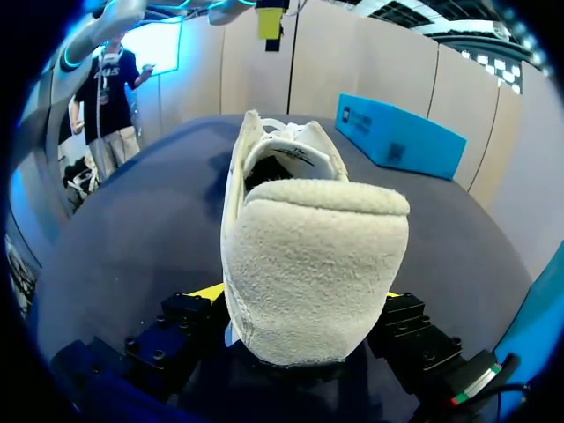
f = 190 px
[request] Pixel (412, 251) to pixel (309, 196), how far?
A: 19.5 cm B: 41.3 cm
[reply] A
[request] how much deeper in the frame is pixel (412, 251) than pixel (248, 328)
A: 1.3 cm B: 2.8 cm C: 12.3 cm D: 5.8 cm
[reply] C
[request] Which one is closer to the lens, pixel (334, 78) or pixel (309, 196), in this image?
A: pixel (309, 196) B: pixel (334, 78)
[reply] A
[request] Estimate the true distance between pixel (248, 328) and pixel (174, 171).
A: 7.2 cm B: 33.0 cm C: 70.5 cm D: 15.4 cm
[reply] B
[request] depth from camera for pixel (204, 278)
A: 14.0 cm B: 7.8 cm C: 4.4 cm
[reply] A
